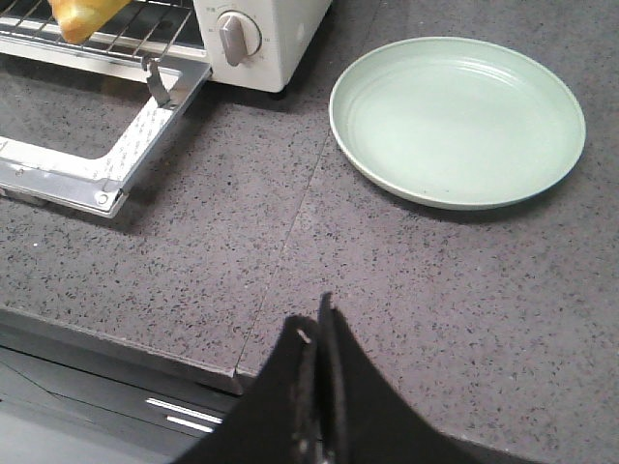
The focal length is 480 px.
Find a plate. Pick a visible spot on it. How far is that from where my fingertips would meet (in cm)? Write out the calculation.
Where the fingertips would meet: pixel (318, 351), depth ≈ 11.7 cm
Plate: pixel (456, 123), depth ≈ 40.4 cm
Forward = object depth − fingertip depth = 40.4 − 11.7 = 28.7 cm
Right of the fingertips ≈ 12.4 cm
Down from the fingertips ≈ -11.4 cm
Total distance = √(forward² + right² + down²) = √(28.7² + 12.4² + (-11.4)²) = 33.3 cm
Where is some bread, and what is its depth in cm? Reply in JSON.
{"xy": [80, 18], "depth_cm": 36.3}
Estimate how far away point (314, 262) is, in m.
0.334
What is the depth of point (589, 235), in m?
0.338
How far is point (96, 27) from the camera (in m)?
0.375
